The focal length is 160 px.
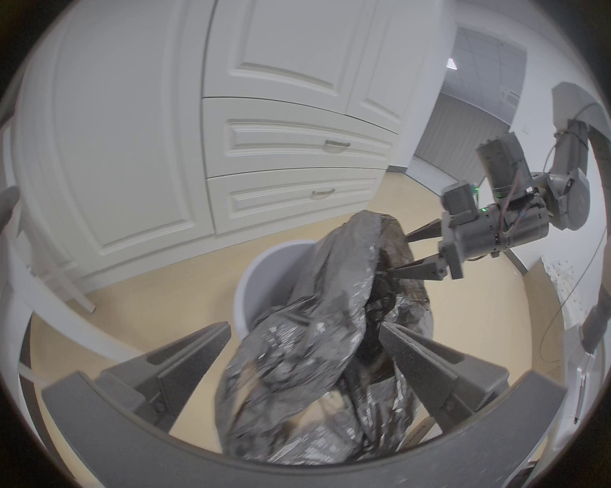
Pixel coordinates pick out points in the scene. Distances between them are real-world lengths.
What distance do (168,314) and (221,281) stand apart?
0.596 feet

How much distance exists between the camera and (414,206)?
118.9 cm

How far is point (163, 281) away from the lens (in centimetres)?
40.1

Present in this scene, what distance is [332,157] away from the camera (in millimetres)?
523

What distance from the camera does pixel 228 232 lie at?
1.650 ft

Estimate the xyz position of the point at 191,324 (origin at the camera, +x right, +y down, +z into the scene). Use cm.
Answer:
(-29.1, 20.7, 34.5)

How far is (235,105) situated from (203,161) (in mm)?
144

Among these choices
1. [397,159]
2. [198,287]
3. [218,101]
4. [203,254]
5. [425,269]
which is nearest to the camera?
[425,269]

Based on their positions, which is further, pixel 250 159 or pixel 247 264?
pixel 247 264

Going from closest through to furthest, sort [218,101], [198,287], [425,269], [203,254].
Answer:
[425,269]
[218,101]
[198,287]
[203,254]

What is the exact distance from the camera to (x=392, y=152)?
2.238ft

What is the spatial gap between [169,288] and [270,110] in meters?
0.554

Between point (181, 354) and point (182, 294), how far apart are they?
0.462 metres

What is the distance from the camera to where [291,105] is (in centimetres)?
32.9

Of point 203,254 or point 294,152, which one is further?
point 203,254

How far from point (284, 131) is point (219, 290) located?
47.2 cm

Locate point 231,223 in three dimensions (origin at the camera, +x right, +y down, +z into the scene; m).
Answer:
(-0.227, -0.063, 0.482)

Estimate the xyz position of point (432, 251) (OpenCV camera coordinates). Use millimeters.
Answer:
(723, 41, 784)

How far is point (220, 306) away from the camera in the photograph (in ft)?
1.312

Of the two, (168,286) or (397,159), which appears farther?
(397,159)

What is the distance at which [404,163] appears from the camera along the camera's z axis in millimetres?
1870

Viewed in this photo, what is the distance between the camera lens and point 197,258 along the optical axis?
489 millimetres

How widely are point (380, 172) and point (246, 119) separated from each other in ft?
2.204
